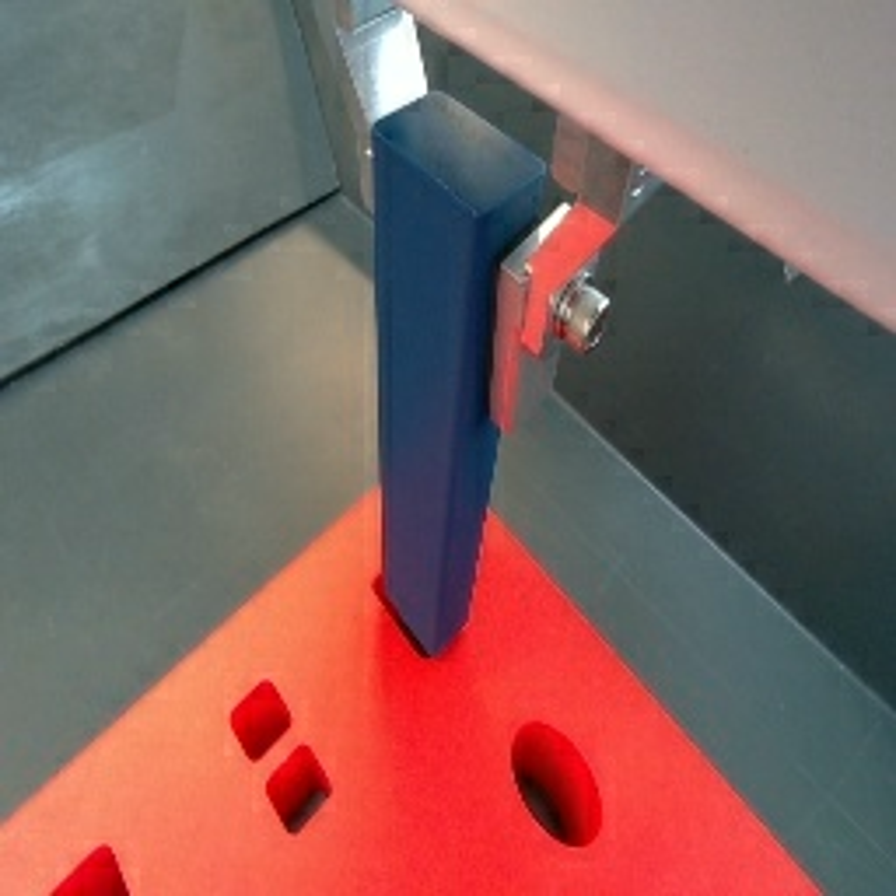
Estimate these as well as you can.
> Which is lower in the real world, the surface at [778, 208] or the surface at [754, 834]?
the surface at [754, 834]
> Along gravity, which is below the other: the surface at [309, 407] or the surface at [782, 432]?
the surface at [309, 407]
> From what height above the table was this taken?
26.3 cm
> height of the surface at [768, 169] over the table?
23.1 cm
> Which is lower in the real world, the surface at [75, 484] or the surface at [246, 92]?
the surface at [75, 484]
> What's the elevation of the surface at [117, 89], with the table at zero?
7.4 cm
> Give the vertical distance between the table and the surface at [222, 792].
5.0 cm
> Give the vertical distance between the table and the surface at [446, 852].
5.0 cm
